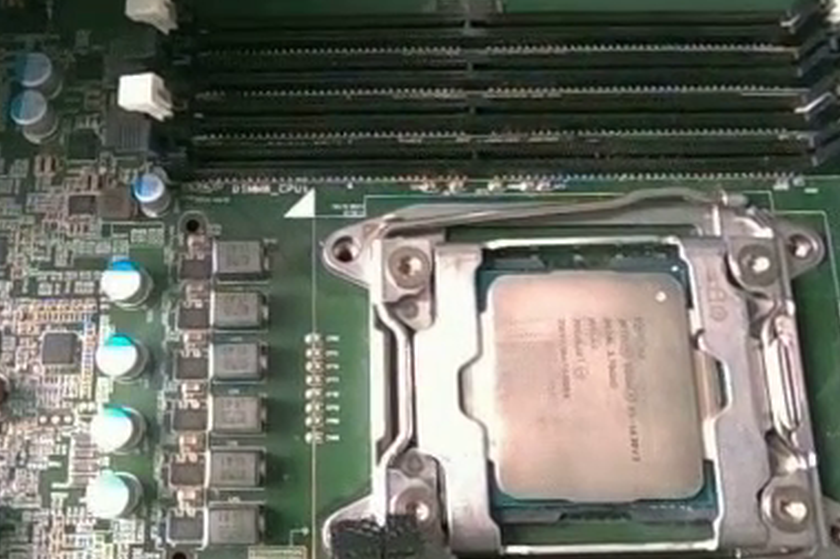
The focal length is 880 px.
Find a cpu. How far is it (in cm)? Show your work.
Position in the image: (597, 391)
Edge pixels: (461, 395), (696, 380)
Size in pixels = sqrt((696 - 461)^2 + (395 - 380)^2) = 235 px
Physical size: about 4.5 cm
Depth = focal length * physical size / size in pixels = 880 * 4.5 / 235 = 16.9 cm
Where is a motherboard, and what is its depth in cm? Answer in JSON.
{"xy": [284, 411], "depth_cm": 17.4}
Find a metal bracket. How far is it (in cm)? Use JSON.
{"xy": [426, 411], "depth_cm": 16.8}
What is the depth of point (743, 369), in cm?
16.8
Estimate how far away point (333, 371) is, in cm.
17.6
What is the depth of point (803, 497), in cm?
16.2
